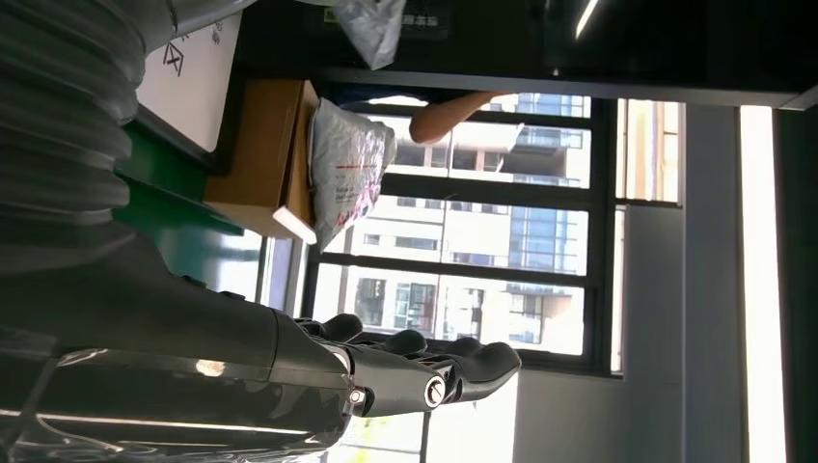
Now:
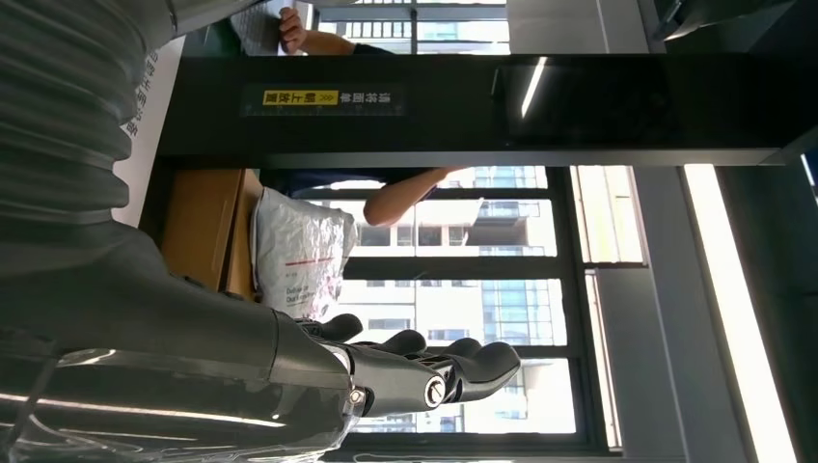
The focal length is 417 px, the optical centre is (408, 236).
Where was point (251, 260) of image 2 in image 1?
[307, 162]
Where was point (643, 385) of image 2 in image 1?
[655, 320]
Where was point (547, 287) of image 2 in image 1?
[577, 222]
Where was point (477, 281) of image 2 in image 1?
[507, 207]
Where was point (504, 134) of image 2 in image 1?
[540, 64]
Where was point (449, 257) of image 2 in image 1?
[482, 181]
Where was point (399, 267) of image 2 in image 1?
[431, 187]
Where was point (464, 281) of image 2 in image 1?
[495, 206]
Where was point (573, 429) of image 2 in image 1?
[580, 352]
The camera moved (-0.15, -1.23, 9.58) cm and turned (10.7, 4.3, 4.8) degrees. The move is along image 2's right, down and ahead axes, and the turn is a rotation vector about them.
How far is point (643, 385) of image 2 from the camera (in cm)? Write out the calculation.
In image 1: (655, 320)
Lens distortion: small
With the camera's turn undone = (655, 320) rotated by (-10.7, -4.3, -4.8) degrees = (635, 379)
Shift in x = 635 - 643 = -8 px, too small to triangulate
Depth ≈ 276.8 cm
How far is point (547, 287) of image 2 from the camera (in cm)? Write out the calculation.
In image 1: (577, 222)
Lens distortion: small
With the camera's turn undone = (577, 222) rotated by (-10.7, -4.3, -4.8) degrees = (544, 287)
Shift in x = 544 - 547 = -3 px, too small to triangulate
Depth ≈ 319.6 cm
